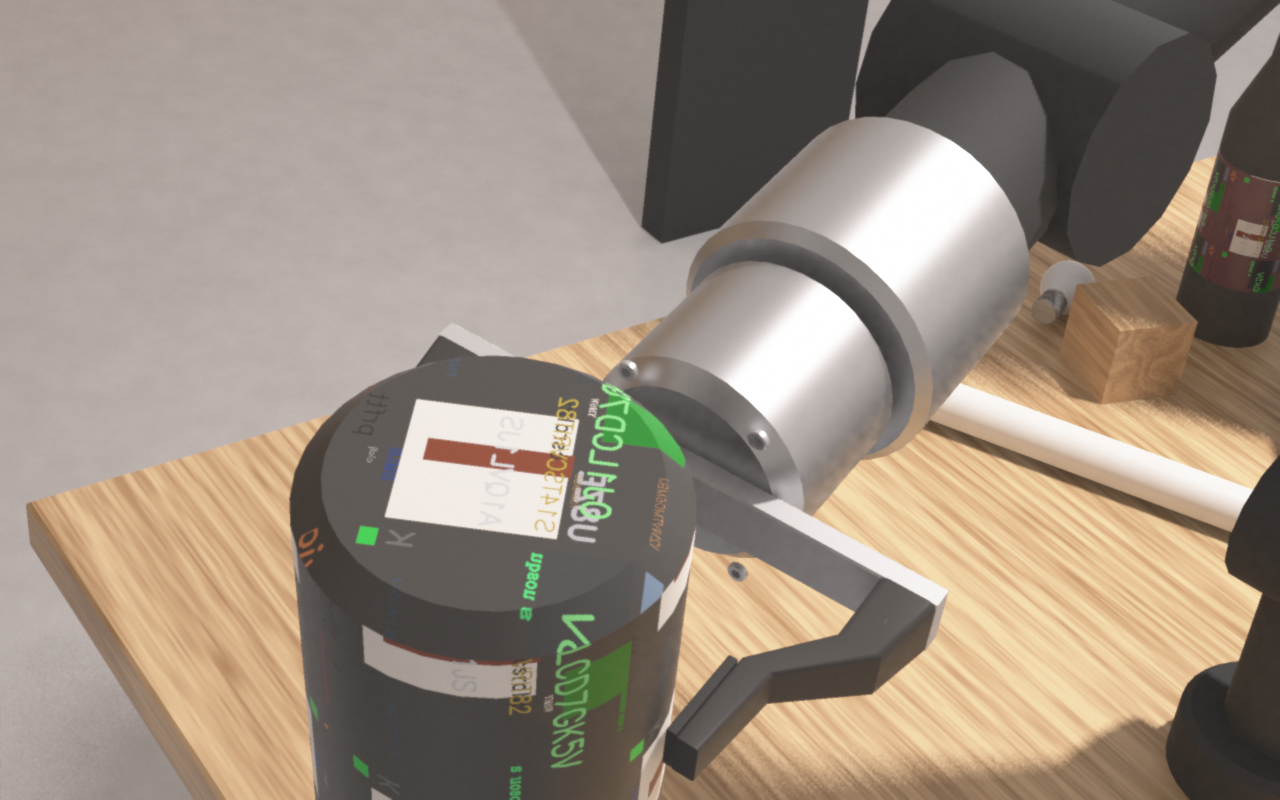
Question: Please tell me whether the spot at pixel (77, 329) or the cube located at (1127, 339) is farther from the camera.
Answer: spot at pixel (77, 329)

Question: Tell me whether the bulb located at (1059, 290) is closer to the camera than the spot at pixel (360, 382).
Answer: Yes.

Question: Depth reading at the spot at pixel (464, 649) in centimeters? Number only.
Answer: 34.0

